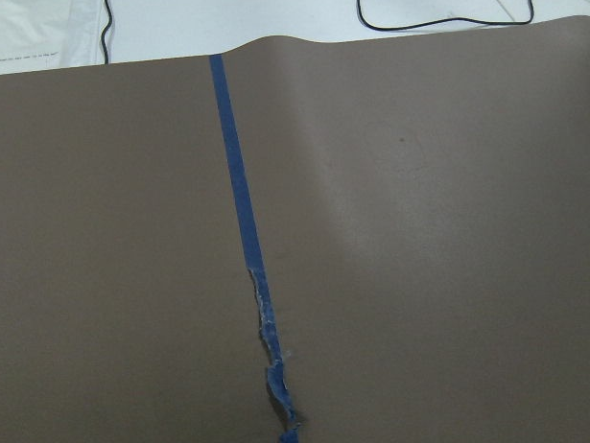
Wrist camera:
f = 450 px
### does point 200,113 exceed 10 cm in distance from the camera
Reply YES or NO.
YES.

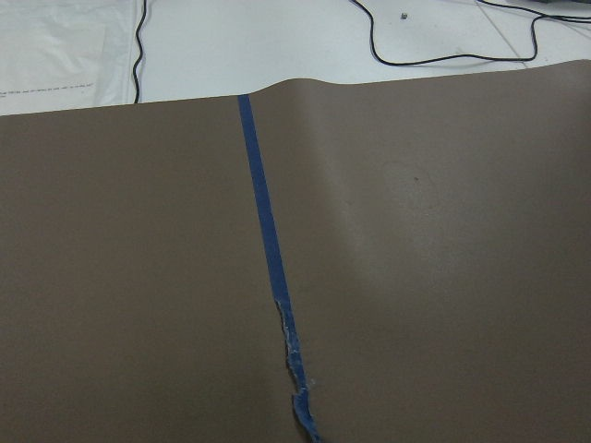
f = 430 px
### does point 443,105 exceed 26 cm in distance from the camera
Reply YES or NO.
YES.

